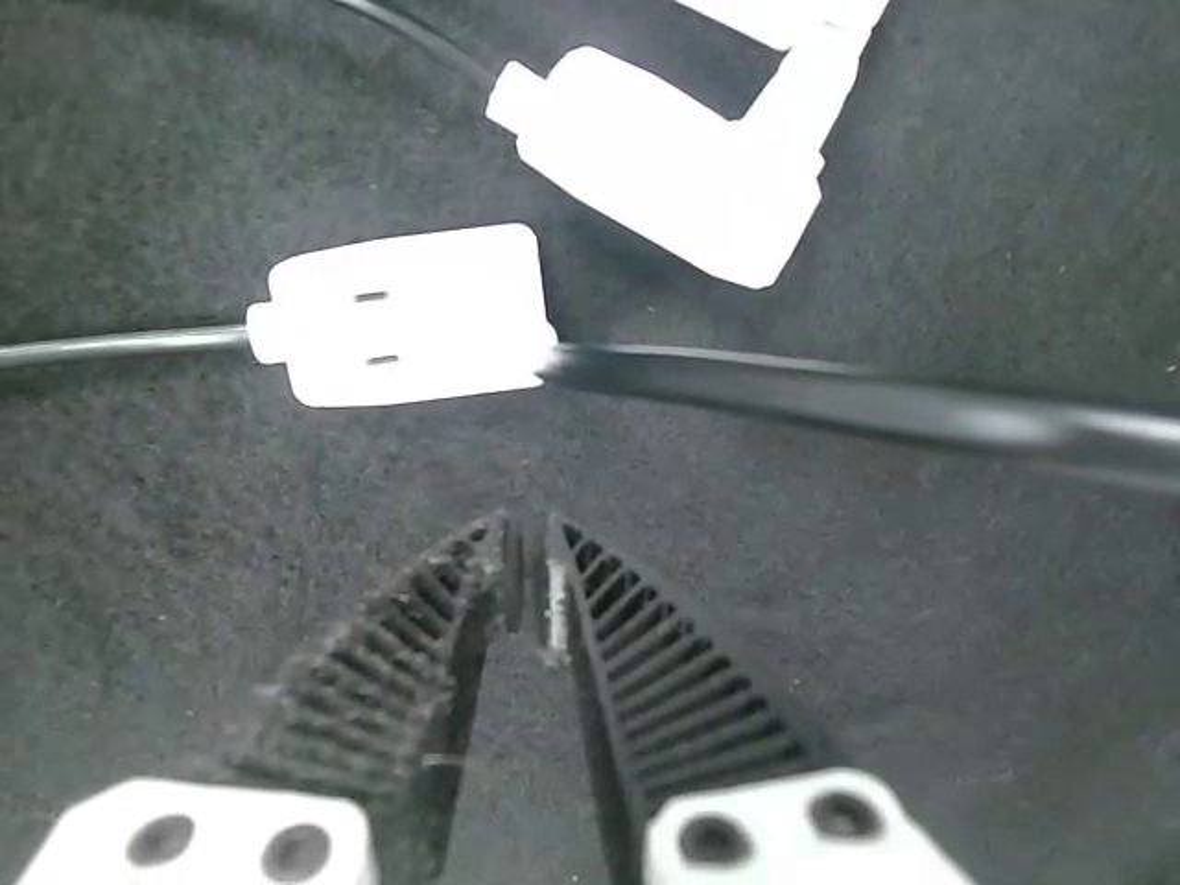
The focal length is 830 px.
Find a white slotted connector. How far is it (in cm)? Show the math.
Pixel: (406, 318)
Endpoints: (249, 339), (544, 302)
Apparent span = √((544 − 249)² + (339 − 302)²) = 297 px
Actual span ≈ 5.7 cm
Distance from the camera = focal length × actual span / apparent span = 830 × 5.7 / 297 = 15.9 cm
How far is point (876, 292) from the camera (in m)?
0.170
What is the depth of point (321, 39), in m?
0.153
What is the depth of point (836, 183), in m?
0.163
